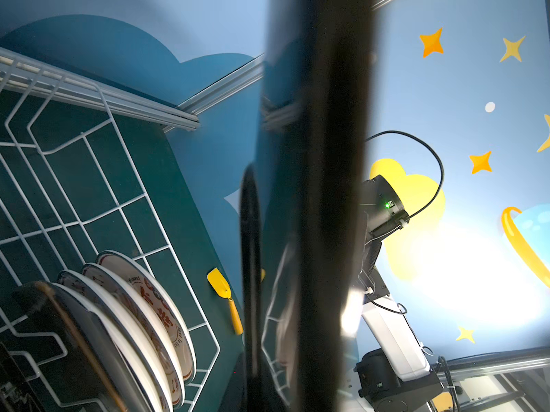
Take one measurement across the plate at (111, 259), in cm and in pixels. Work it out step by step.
True size ≈ 15.7 cm
Edges: (111, 250), (196, 364)
Size in the image = √((196 − 111)² + (364 − 250)²) = 142 px
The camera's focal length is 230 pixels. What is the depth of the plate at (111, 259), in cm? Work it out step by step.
Distance from the camera = focal length × true size ÷ size in the image = 230 × 15.7 ÷ 142 = 25.4 cm
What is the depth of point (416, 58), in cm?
56.6
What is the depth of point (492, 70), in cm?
54.6
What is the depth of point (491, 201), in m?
0.61
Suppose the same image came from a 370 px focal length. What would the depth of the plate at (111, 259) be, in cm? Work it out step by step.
Distance from the camera = focal length × true size ÷ size in the image = 370 × 15.7 ÷ 142 = 40.9 cm
